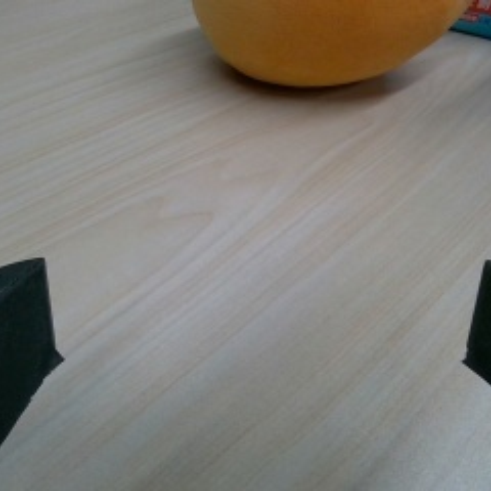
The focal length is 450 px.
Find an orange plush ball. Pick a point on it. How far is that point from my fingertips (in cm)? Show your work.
Where the fingertips would meet: pixel (258, 275), depth ≈ 11.4 cm
Orange plush ball: pixel (301, 43), depth ≈ 21.8 cm
Forward = object depth - fingertip depth = 21.8 - 11.4 = 10.4 cm
Right of the fingertips ≈ 3.0 cm
Down from the fingertips ≈ -10.7 cm
Total distance = sqrt(forward^2 + right^2 + down^2) = sqrt(10.4^2 + 3.0^2 + (-10.7)^2) = 15.2 cm
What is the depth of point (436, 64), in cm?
28.7
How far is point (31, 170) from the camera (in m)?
0.203
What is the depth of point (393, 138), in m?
0.230
